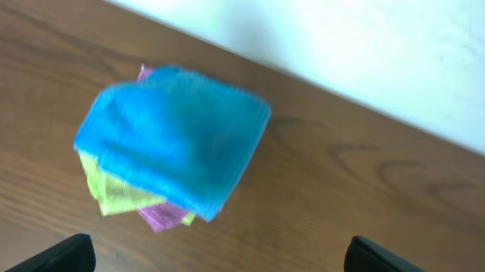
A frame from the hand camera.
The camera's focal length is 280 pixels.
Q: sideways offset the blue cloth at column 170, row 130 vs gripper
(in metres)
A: left: 0.047 m
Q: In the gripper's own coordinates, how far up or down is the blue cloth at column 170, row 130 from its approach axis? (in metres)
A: down: 0.032 m
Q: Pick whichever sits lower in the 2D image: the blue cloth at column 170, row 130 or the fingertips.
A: the fingertips
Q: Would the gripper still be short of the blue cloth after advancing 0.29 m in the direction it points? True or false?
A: false
